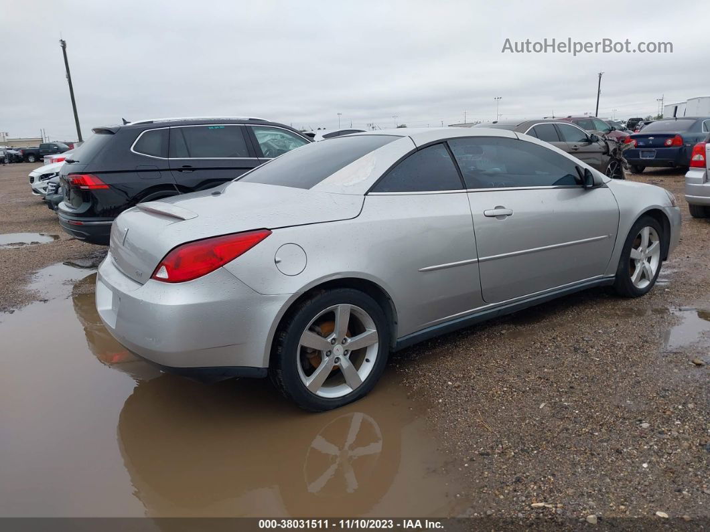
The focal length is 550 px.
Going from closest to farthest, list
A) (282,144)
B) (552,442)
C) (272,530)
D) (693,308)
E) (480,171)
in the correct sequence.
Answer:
(272,530) → (552,442) → (480,171) → (693,308) → (282,144)

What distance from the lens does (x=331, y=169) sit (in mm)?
3451

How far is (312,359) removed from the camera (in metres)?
3.02

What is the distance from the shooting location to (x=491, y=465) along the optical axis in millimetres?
2545

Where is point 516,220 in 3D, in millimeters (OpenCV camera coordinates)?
(1087, -306, 3701)

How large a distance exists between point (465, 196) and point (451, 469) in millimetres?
1738

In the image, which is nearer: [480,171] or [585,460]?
[585,460]

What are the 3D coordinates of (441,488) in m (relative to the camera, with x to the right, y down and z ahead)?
(0.38, 0.98, 2.42)

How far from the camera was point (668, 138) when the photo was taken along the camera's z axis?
44.0 ft

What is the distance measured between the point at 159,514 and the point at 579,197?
349 centimetres

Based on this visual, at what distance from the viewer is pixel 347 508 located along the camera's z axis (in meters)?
2.33

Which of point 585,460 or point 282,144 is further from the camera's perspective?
point 282,144

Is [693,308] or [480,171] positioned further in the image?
[693,308]

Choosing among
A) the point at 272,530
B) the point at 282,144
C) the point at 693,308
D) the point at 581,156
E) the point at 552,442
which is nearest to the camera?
the point at 272,530

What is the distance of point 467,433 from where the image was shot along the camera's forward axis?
111 inches

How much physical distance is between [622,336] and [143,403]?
3.23 m

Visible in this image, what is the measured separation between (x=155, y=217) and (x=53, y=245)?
6068 mm

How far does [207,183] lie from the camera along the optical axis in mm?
6543

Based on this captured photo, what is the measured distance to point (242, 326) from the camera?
8.79 feet

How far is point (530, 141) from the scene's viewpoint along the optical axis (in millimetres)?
4184

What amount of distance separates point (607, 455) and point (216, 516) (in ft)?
5.84

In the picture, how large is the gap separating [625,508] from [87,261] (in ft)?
21.3

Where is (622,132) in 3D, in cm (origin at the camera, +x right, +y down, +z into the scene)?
(975, -486, 2006)
